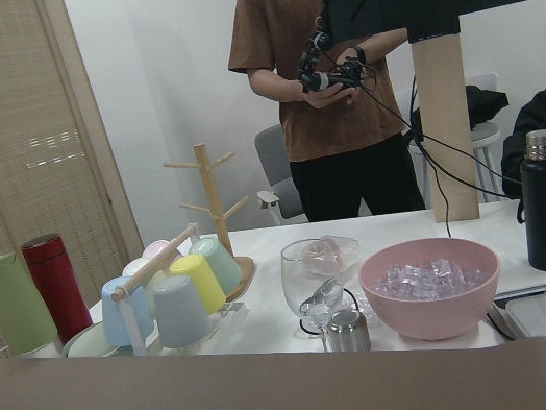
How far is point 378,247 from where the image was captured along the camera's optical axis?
1020 millimetres

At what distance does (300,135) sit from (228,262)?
0.72 metres

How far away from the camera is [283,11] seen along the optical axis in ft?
4.38

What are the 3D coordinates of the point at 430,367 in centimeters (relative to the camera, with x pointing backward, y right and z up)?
(-48.1, 15.7, -16.2)

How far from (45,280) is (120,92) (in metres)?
2.00

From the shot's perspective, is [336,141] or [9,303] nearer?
[9,303]

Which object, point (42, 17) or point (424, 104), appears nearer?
point (424, 104)

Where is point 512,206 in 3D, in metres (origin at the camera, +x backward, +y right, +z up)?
(-1.074, 0.538, -0.002)

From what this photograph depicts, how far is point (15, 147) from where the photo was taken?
157.4 cm

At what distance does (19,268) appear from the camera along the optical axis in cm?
74.3

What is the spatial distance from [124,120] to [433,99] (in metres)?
2.05

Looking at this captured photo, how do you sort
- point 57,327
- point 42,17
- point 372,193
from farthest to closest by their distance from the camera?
point 42,17, point 372,193, point 57,327

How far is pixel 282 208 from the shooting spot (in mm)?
2186

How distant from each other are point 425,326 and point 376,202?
2.992ft

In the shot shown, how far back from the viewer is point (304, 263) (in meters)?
0.58

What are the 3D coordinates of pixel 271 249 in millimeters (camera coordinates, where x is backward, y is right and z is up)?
(-1152, -3, -106)

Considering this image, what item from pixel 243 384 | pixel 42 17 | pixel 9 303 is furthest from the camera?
pixel 42 17

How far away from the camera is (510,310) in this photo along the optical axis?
0.65 meters

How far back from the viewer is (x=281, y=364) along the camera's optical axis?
0.55 m

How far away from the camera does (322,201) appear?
5.021ft

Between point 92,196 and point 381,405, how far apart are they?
5.348 feet

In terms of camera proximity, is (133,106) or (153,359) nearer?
(153,359)

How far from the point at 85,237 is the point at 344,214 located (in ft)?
3.15
